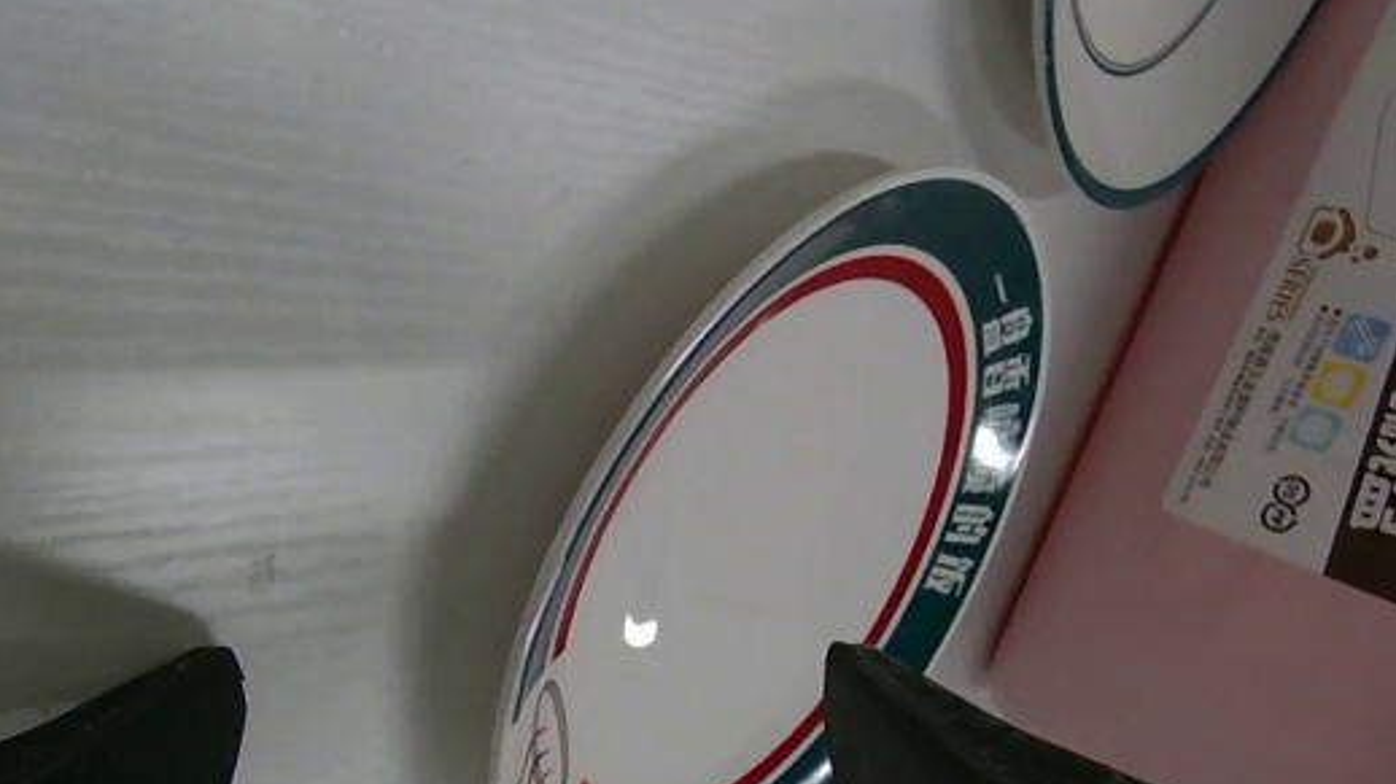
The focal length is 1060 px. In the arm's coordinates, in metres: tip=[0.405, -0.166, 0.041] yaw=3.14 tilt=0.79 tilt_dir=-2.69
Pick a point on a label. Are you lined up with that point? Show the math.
Label: at (1300, 462)
Going straight down, the gripper lands at: (408, 584)
Gap right in the image ≈ 0.263 m
Gap up in the image ≈ -0.049 m (measured parallel to the ground, though from here the point appears above the landing spot)
Image right, in the arm's axes = (cos(yaw), sin(yaw)) = (cos(3.14), sin(3.14)) = (-1.000, 0.002)
Image up, in the arm's axes = (-sin(yaw), cos(yaw)) = (-0.002, -1.000)
Move = gap right · image right + gap up · image up = 0.263 · (-1.000, 0.002) + (-0.049) · (-0.002, -1.000) = (-0.263, 0.050) m
New position = tip + move = (0.405, -0.166) + (-0.263, 0.050) = (0.142, -0.116) m
Distance to move = √((-0.263)² + 0.050²) = 0.268 m
Lined up (within 0.02 m)? 0.268 ≥ 0.02, so no
